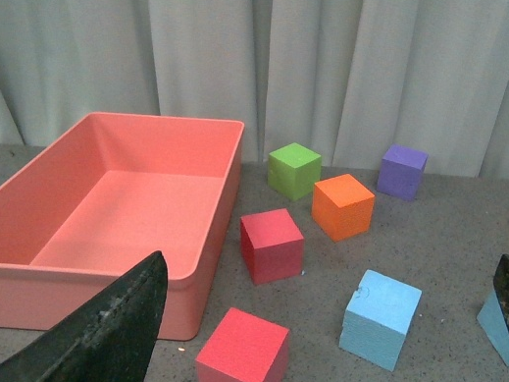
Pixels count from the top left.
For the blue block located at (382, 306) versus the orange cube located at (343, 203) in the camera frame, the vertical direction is down.
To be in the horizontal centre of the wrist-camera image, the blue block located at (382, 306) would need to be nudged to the left.
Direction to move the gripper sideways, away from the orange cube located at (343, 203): left.
